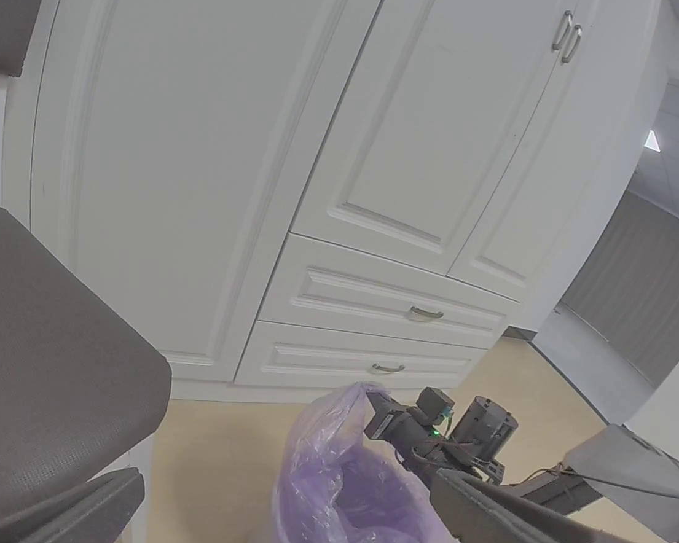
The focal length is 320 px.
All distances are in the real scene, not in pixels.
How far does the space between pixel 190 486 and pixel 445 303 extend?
700 mm

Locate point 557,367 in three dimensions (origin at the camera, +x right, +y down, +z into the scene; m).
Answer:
(1.684, 0.662, 2.151)

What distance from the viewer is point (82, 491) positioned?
0.171ft

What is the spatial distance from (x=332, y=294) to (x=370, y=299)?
9.2 cm

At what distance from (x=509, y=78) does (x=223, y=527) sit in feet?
3.206

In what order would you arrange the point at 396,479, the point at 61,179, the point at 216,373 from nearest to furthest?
the point at 61,179 < the point at 396,479 < the point at 216,373

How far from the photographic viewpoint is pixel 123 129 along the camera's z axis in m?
0.346

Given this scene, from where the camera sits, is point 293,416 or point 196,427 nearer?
point 196,427

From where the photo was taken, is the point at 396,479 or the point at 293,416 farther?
the point at 293,416

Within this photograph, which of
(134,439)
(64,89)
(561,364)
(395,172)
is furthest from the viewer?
(561,364)

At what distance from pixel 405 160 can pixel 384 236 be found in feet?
0.469

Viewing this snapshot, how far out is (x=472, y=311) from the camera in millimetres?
848

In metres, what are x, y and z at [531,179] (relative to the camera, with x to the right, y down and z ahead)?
(0.450, -0.221, 0.696)

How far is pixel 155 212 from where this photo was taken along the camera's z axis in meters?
0.417

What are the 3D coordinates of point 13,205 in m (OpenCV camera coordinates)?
(-0.453, -0.116, 0.308)

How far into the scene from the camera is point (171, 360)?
55.2 cm

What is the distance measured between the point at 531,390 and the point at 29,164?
211.8 centimetres

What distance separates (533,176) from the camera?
2.274 ft

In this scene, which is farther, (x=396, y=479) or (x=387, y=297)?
(x=387, y=297)

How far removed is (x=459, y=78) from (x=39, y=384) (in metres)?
0.666

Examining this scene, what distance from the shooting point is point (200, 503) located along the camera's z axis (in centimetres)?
44.0

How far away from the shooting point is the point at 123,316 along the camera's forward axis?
0.465m

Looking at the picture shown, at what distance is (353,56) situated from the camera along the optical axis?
0.427 meters
